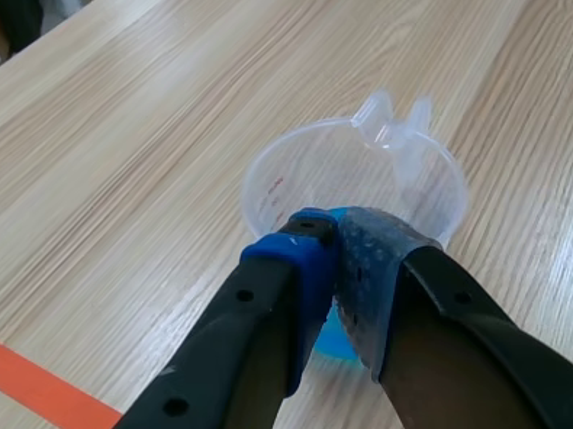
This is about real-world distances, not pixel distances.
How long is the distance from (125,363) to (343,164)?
15.1 cm

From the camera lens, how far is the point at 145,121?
435mm

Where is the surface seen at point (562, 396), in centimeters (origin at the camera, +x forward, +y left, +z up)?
(6.3, -3.1, -2.1)

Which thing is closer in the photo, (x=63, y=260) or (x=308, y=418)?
(x=308, y=418)

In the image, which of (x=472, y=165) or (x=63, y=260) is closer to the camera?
(x=63, y=260)

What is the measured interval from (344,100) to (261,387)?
0.37 meters

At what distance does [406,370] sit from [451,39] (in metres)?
0.43

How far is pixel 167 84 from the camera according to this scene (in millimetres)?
469

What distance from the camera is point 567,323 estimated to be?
0.28 metres

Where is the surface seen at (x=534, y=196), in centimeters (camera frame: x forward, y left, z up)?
(34.5, -15.0, 1.1)

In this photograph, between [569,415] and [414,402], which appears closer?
[569,415]

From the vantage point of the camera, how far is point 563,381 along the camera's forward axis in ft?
0.21

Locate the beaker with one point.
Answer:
[357, 174]

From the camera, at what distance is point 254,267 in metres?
0.10

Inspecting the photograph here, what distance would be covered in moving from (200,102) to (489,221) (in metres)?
0.23

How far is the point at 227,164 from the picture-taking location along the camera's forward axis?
39.1 cm

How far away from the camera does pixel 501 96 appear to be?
0.42 meters

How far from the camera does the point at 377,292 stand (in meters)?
0.10
